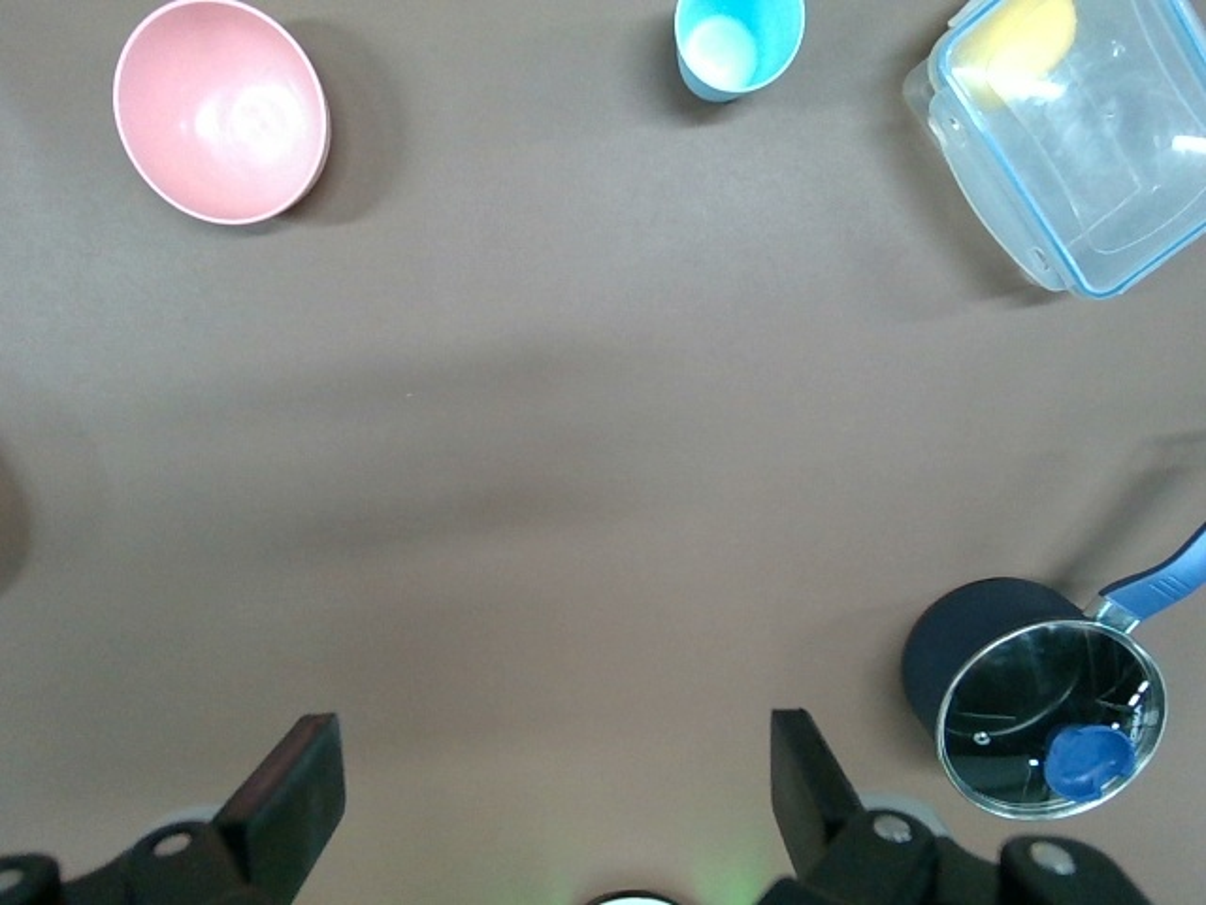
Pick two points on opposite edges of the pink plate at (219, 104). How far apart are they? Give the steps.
Real size ≈ 13.5 cm
Edges: (129, 155), (309, 65)
Size in the image = sqrt((309 - 129)^2 + (155 - 65)^2) = 201 px
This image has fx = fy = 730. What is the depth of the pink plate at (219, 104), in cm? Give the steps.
Distance from the camera = focal length * real size / size in the image = 730 * 13.5 / 201 = 49.0 cm
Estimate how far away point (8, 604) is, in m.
0.610
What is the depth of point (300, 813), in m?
0.129
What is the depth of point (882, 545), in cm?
59.8
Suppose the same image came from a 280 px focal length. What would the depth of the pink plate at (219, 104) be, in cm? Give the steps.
Distance from the camera = focal length * real size / size in the image = 280 * 13.5 / 201 = 18.8 cm
